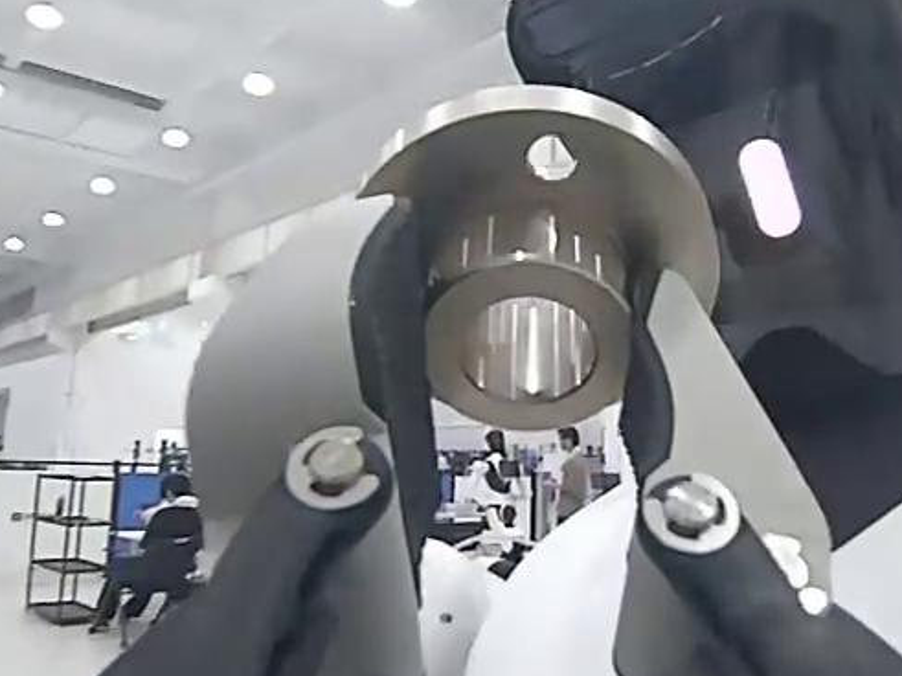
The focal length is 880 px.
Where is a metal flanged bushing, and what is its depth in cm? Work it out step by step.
Pixel: (550, 199)
Edge pixels: (498, 89), (607, 405)
Span in pixels = sqrt((607 - 498)^2 + (405 - 89)^2) = 334 px
Physical span ≈ 5.2 cm
Depth = focal length * physical span / span in pixels = 880 * 5.2 / 334 = 13.7 cm
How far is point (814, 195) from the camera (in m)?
0.317
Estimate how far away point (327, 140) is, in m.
7.552
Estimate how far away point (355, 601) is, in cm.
9.0
